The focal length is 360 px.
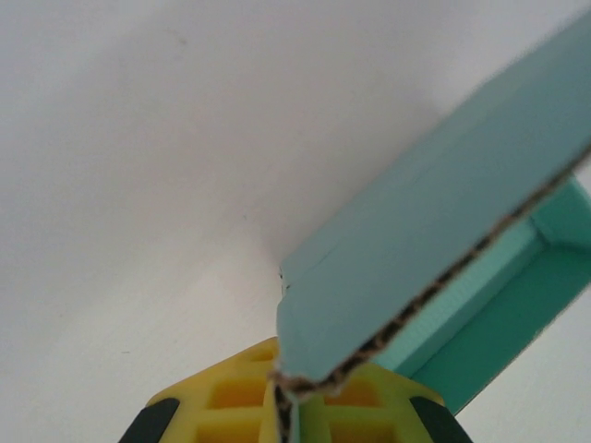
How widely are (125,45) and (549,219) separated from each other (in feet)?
0.928

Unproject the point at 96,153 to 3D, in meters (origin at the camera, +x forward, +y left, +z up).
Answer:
(0.217, 0.118, 0.041)

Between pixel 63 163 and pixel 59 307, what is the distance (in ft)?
0.281

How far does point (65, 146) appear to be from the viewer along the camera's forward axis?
8.53 inches

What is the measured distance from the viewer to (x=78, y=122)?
0.218 metres

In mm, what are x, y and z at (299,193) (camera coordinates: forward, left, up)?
(224, -5, 17)

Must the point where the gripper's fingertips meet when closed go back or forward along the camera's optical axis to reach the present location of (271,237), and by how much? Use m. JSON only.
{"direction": "forward", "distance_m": 0.128}

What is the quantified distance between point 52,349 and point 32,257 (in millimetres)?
55

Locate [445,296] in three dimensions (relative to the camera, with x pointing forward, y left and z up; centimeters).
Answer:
(22.5, -9.6, -4.7)

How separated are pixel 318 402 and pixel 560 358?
0.792 ft

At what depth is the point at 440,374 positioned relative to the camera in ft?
0.701

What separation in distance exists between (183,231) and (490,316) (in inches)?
7.67

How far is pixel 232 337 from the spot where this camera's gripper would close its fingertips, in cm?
13.4

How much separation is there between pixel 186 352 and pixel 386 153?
173mm

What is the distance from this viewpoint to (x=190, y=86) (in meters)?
0.223

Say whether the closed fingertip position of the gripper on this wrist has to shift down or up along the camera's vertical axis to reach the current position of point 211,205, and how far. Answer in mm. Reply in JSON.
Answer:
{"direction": "up", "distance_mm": 44}

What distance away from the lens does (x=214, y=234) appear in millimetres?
219

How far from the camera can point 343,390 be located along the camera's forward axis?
0.072 metres

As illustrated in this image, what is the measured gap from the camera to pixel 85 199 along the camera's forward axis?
0.708 feet

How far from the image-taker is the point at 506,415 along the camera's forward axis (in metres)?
0.224

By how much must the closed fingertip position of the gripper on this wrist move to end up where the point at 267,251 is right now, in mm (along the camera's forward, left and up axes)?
(128, 17, 16)

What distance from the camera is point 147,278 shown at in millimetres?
216
